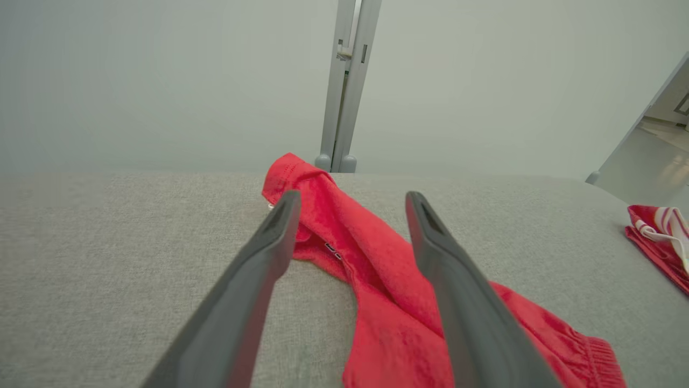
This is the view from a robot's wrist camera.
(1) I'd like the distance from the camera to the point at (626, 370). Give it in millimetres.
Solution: 198 mm
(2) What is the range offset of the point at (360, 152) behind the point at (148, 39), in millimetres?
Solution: 222 mm
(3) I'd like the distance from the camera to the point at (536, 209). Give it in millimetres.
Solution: 391 mm
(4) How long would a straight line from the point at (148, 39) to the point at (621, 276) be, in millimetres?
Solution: 798 mm
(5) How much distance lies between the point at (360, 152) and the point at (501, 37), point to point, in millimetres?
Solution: 412 mm
